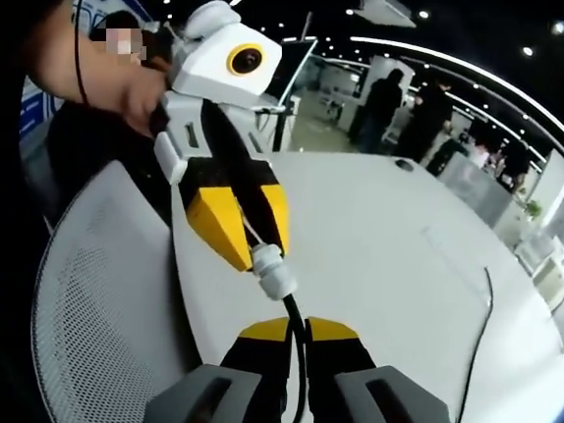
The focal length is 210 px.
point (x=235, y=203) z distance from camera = 10.8 centimetres
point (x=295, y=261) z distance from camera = 33.4 centimetres
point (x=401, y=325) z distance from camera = 25.7 centimetres
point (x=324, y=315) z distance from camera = 26.4 centimetres
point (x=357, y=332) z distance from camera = 24.7 centimetres
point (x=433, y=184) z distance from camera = 81.4 centimetres
